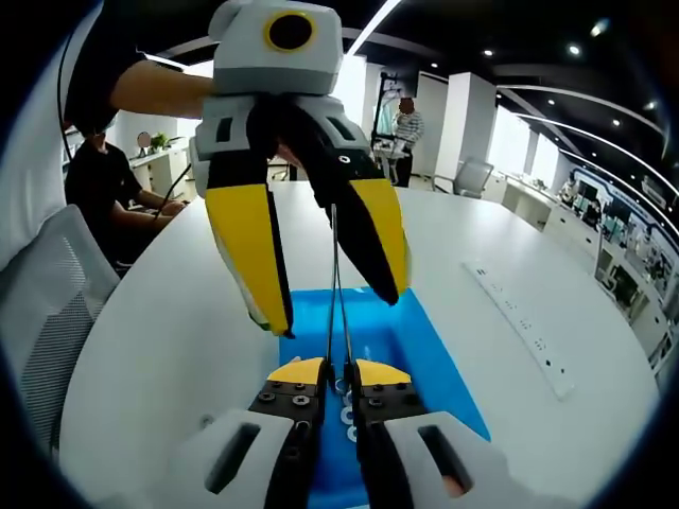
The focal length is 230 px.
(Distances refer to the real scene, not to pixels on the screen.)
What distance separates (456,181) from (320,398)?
257.7 centimetres

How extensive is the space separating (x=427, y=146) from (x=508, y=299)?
4.465 meters

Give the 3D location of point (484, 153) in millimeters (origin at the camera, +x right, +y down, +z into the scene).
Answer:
(2777, -2062, 3334)

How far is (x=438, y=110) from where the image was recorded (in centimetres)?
342.1

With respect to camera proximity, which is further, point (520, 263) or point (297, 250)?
point (520, 263)

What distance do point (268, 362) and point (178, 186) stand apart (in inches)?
144.38

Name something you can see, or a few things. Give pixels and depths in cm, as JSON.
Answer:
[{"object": "container", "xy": [424, 350], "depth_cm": 16.9}]

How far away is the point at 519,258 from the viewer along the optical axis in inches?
15.82

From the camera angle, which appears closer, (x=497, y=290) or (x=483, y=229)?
(x=497, y=290)

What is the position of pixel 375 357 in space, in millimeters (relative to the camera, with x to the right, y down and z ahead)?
(32, 93, 196)

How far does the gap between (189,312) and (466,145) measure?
443.9cm

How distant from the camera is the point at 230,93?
8.9 cm

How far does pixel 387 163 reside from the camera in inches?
83.72

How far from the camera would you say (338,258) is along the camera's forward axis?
331 millimetres

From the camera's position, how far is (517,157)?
353.8 cm

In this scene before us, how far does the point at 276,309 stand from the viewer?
63 millimetres

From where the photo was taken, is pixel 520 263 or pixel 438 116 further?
pixel 438 116

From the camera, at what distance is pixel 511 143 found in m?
3.392
